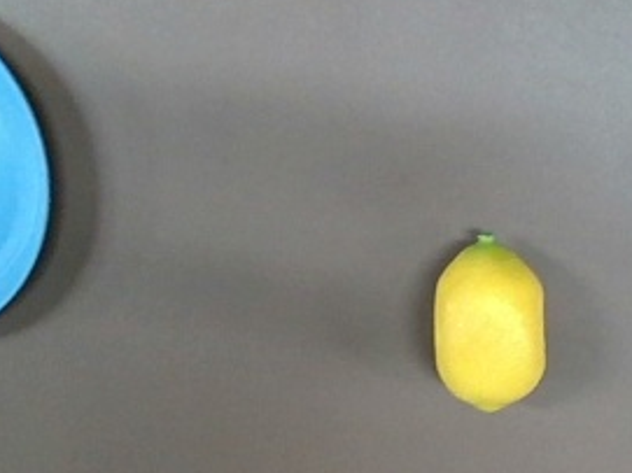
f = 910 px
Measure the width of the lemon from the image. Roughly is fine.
2 inches
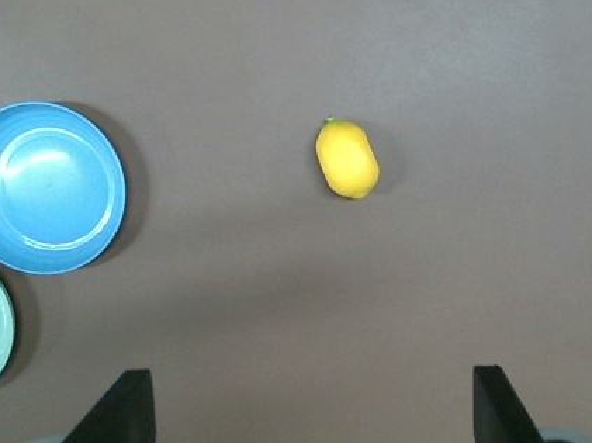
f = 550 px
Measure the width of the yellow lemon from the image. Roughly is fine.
2 inches
